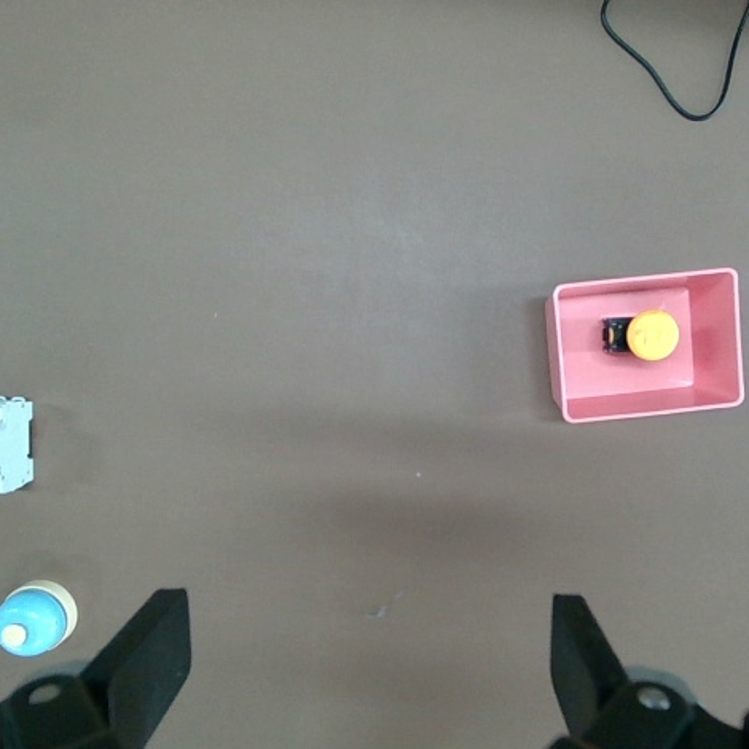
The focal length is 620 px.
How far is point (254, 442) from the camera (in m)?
0.554
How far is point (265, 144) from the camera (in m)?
0.530
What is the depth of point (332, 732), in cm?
58.2
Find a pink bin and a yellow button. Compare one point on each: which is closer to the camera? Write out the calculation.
Pink bin: pixel (595, 383), depth ≈ 55.0 cm
Yellow button: pixel (652, 335), depth ≈ 46.8 cm
Comparison: 46.8 < 55.0
Answer: yellow button
